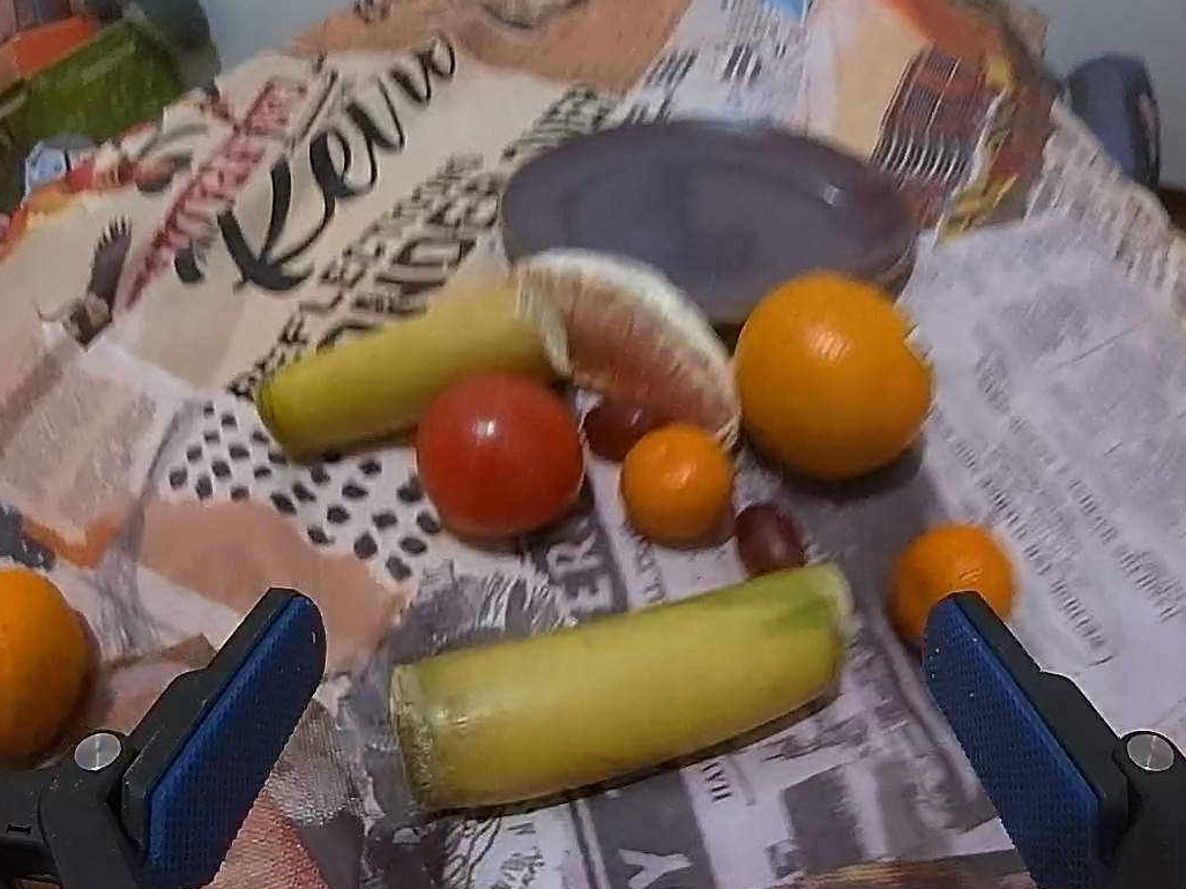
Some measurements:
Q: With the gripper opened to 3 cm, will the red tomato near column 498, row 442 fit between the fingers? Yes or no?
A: no
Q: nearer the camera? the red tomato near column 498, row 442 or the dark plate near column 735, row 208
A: The red tomato, I think.
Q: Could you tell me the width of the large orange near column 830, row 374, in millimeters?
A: Somewhere near 56 mm.
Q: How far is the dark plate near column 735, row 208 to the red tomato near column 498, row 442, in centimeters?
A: They're about 19.8 cm apart.
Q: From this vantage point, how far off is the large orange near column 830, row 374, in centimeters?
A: I'd say 20.1 cm.
